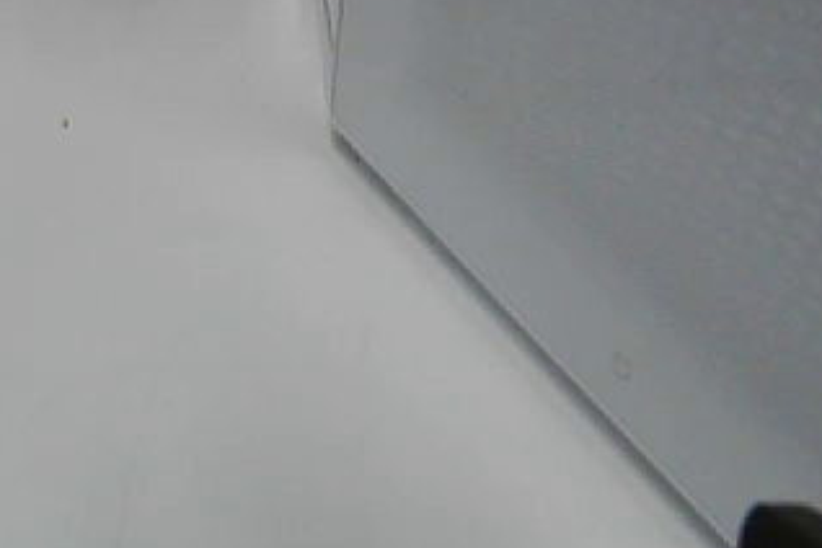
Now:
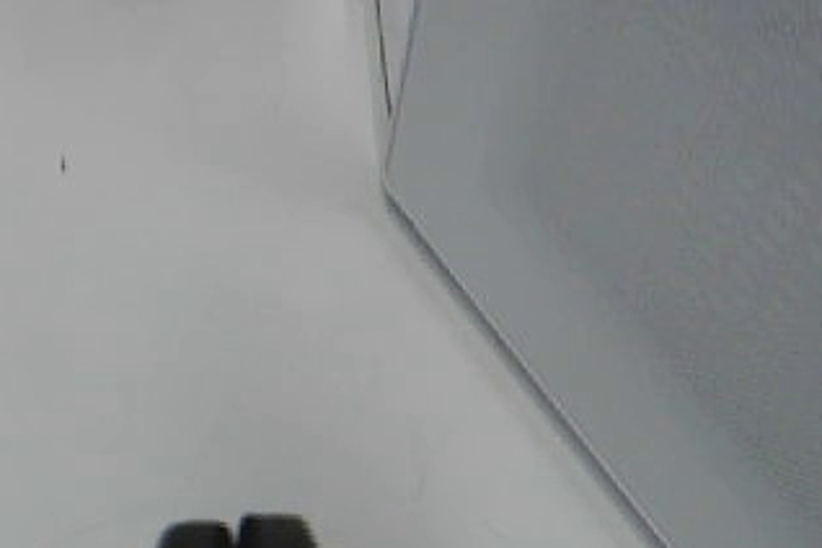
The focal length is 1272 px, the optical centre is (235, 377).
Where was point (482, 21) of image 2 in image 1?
out of view
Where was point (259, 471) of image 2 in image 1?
[230, 338]
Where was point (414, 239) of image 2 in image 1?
[358, 170]
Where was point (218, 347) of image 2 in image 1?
[195, 251]
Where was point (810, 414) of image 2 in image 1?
[647, 196]
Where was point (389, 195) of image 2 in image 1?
[336, 132]
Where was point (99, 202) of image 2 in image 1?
[94, 151]
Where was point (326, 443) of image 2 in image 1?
[286, 317]
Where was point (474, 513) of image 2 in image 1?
[409, 363]
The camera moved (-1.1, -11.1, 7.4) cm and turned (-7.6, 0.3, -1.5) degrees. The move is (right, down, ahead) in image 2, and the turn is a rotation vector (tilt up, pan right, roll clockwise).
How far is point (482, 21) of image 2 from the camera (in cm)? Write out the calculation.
Same point in image 1: out of view, so can't triangulate
Depth ~ 35.9 cm
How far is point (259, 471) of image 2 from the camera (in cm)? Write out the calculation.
Same point in image 1: (230, 338)
Lens distortion: small
Corrected for the turn = (230, 338) rotated by (7.6, -0.3, 1.5) degrees = (226, 167)
Shift in y = 167 - 471 = -304 px
Pixels from centre = 167 - 377 = -210 px
Depth = (focal length * move down - pixels from centre * move ahead) / shift = (1272 * (-11.1) - (-210) * 7.4) / (-304) = (-14119.2 - (-1554)) / (-304) = -12565.2 / (-304) = 41.3 cm
